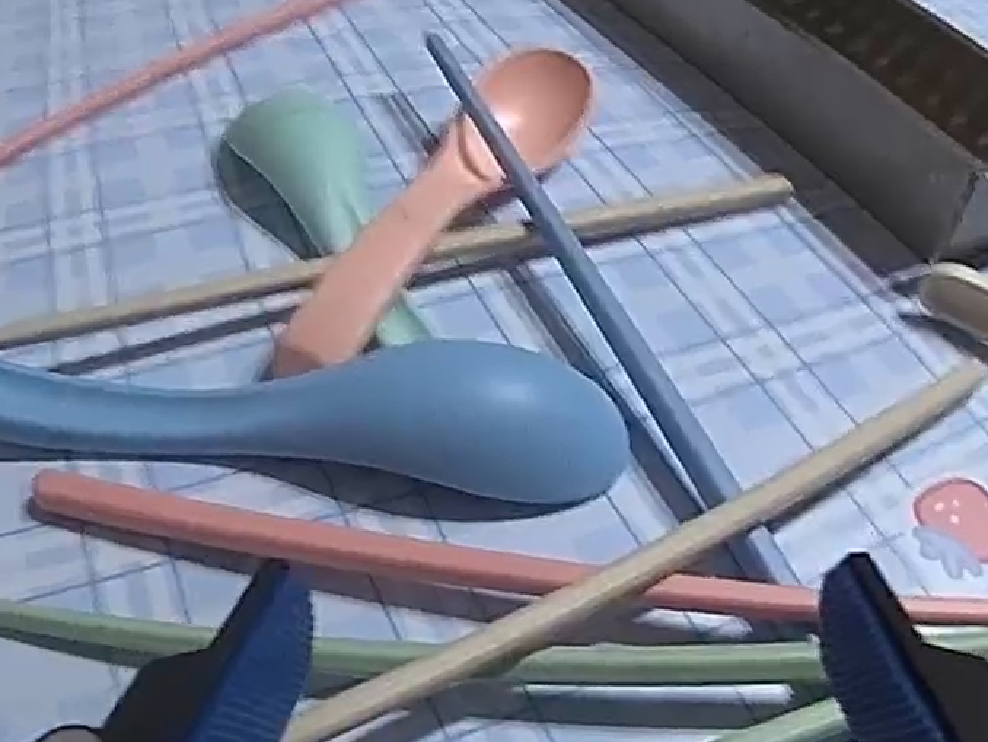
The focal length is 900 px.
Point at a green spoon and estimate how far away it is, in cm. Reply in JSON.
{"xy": [290, 152], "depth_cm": 22.3}
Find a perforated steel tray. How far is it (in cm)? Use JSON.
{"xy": [880, 94], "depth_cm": 25.6}
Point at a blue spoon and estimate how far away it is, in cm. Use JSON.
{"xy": [468, 416], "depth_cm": 17.0}
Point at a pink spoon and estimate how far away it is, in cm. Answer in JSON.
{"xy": [541, 94], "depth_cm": 26.6}
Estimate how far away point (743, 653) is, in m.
0.144
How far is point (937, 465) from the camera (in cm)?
20.3
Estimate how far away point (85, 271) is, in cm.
20.3
